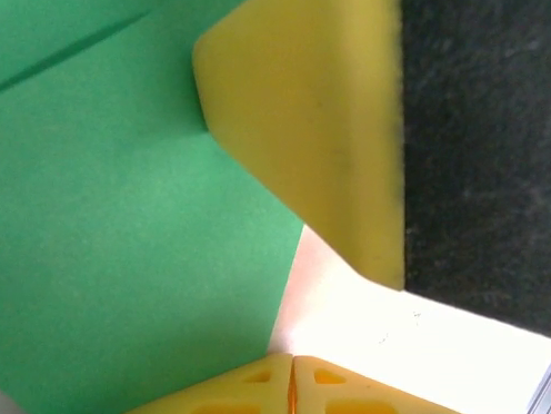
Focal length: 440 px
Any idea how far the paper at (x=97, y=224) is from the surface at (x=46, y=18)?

26 mm

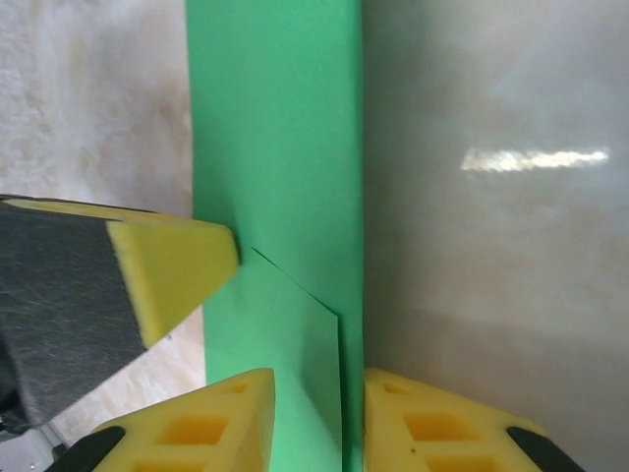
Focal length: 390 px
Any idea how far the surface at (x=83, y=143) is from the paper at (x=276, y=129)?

156 mm

